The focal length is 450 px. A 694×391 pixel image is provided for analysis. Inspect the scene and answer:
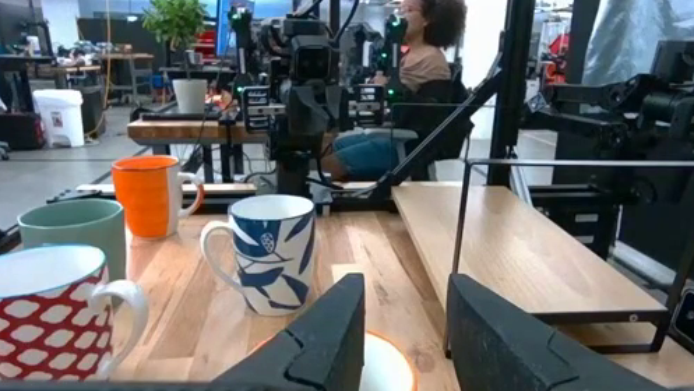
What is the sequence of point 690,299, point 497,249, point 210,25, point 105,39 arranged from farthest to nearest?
point 105,39, point 210,25, point 497,249, point 690,299

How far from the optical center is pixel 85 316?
1.005 feet

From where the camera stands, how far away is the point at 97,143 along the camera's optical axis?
5375 millimetres

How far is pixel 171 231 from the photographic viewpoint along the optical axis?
658 millimetres

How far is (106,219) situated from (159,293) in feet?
0.329

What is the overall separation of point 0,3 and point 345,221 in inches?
234.72

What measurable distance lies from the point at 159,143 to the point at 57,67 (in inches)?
171.58

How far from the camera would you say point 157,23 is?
5.849 feet

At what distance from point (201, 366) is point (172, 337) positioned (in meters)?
0.056

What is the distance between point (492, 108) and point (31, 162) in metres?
4.935

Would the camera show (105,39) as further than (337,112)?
Yes

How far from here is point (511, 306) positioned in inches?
3.32

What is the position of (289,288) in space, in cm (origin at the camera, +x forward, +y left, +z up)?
(44.7, 5.6, -9.2)

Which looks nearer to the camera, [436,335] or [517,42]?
[436,335]

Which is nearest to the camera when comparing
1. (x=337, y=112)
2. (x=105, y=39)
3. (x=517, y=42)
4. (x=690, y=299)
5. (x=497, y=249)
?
(x=690, y=299)

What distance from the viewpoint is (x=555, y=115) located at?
41.97 inches

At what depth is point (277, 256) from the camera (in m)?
0.429

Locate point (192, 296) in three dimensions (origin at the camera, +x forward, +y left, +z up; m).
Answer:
(0.484, 0.164, -0.108)

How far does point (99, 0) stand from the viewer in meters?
5.141

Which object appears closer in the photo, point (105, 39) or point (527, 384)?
point (527, 384)

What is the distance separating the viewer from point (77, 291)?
29.8 cm

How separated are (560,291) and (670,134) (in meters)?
0.409

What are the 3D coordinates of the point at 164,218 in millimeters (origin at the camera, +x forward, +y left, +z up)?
(645, 255, -33)
